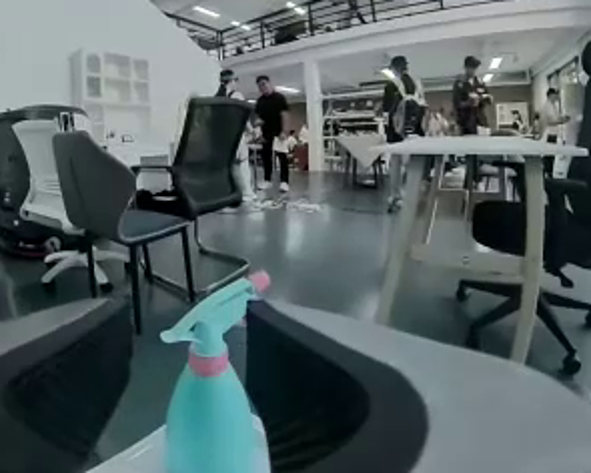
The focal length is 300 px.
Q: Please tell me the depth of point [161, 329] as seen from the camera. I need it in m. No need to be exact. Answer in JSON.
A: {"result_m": 1.1}
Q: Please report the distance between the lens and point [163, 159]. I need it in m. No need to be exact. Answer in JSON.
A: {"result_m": 3.3}
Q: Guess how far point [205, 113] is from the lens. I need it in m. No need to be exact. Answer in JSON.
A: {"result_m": 1.2}
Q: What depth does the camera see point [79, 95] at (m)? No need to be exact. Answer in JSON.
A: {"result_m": 2.4}
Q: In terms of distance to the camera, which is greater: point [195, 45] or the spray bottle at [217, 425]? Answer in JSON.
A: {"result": "point [195, 45]"}
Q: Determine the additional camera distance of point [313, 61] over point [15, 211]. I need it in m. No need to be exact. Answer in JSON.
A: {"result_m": 3.6}
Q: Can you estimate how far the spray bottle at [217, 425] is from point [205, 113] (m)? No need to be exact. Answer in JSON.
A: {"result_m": 1.2}
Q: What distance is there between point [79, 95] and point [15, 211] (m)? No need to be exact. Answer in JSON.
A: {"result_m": 1.7}
